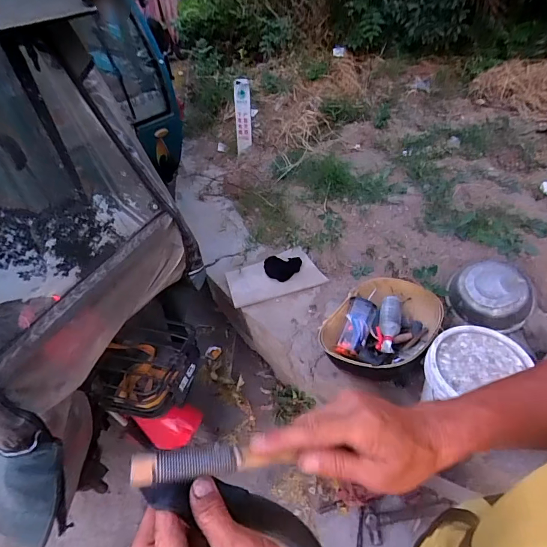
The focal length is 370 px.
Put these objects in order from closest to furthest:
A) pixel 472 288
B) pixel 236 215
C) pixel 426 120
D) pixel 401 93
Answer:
pixel 472 288 < pixel 236 215 < pixel 426 120 < pixel 401 93

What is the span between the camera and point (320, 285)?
1458 mm

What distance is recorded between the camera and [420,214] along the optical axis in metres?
1.502

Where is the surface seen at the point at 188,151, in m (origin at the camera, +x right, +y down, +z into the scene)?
(-0.546, -0.783, 2.372)

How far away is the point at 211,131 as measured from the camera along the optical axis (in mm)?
2550

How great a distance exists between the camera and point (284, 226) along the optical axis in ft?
5.763

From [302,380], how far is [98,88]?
108.5cm

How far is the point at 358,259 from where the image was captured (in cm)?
150.6

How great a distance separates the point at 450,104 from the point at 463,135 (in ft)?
1.413

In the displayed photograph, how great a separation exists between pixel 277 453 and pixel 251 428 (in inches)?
54.80

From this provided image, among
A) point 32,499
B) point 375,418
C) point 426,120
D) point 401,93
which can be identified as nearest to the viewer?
point 375,418

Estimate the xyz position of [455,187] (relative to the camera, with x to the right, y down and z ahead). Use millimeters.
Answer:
(787, -371, 1569)

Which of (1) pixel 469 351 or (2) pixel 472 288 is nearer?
(1) pixel 469 351

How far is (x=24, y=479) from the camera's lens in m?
0.800

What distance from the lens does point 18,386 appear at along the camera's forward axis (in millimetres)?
703

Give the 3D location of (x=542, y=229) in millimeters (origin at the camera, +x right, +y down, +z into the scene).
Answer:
(997, -162, 1338)

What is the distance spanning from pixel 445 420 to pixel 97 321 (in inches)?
42.29

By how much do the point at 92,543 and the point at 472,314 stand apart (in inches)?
58.63

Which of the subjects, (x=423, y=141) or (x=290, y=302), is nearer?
(x=290, y=302)

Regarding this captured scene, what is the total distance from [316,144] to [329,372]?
1329 millimetres

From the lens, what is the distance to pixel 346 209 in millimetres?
1614

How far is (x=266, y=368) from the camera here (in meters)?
1.748

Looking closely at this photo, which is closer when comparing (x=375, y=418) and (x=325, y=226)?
(x=375, y=418)
